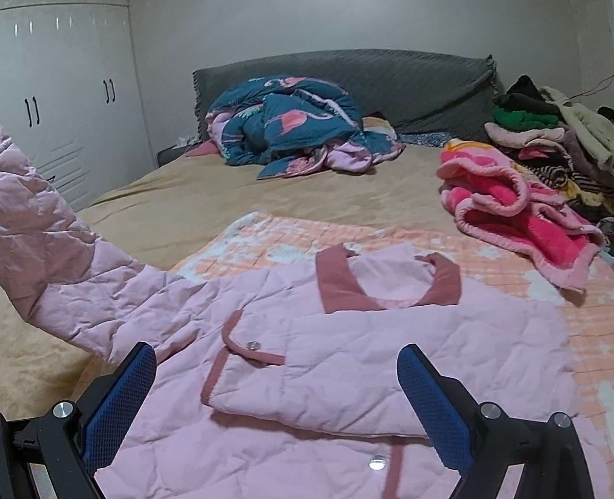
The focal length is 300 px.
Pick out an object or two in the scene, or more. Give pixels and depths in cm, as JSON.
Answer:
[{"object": "pink quilted jacket", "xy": [328, 383], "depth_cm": 25.4}, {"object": "bright pink fleece garment", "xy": [513, 208], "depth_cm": 55.4}, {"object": "crumpled blue flamingo quilt", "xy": [289, 125], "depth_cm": 111.6}, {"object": "grey headboard", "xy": [377, 71], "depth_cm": 166.6}]

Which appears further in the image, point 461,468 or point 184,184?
point 184,184

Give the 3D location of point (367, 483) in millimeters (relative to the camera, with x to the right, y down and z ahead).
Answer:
(57, 196, 193)

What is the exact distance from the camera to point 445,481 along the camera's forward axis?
180 millimetres

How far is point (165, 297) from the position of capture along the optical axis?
0.39m

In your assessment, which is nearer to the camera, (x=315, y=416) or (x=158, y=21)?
(x=315, y=416)

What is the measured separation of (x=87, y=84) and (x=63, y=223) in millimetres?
2378

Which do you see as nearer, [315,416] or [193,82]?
[315,416]

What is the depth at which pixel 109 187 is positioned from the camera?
2.11 metres

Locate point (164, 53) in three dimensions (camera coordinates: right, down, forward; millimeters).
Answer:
(-1198, -1773, 2007)

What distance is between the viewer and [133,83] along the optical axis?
2.14 metres

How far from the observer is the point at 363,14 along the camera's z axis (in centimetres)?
160.0

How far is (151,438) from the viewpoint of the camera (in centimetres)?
22.1

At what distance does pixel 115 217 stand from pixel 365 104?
1.59 metres

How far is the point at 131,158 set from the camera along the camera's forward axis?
231.5cm

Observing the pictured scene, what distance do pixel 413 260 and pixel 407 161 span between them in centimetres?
89.5

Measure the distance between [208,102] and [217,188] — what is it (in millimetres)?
1330

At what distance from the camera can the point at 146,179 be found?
132.6 centimetres
